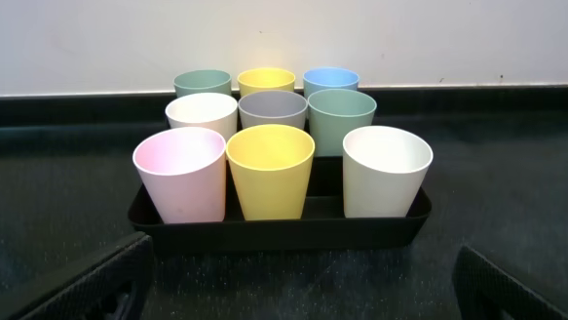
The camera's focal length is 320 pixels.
The depth at the pink cup at column 180, row 175 is 9.4 inches.
Comparing the tray at column 274, row 232 with the point at column 97, row 117, the nearer to the camera is the tray at column 274, row 232.
As far as I can tell, the point at column 433, row 278 is 10.3 inches from the camera.
From the viewpoint of this photo, the yellow cup at column 270, row 170 is 9.6 inches away.
The direct distance between the pink cup at column 180, row 175 and the point at column 456, row 122 works out to 17.9 inches.
Between the point at column 355, row 29 and the point at column 311, row 247, the greater distance from the camera belongs to the point at column 355, row 29.
The 3D distance between the tray at column 274, row 232 and the point at column 156, row 192 comes to 4.0 inches.
